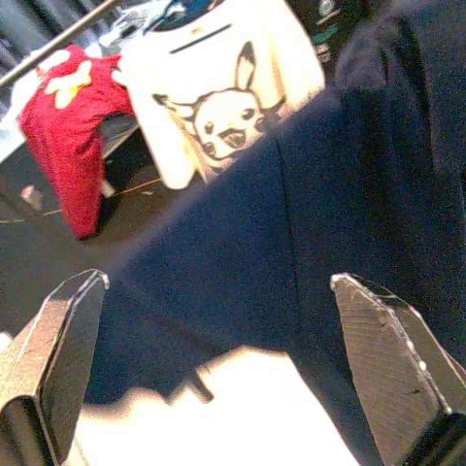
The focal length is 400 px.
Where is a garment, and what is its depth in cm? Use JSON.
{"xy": [212, 82], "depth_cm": 82.9}
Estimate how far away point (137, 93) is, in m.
0.881
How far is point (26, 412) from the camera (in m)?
0.067
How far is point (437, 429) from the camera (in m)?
0.067
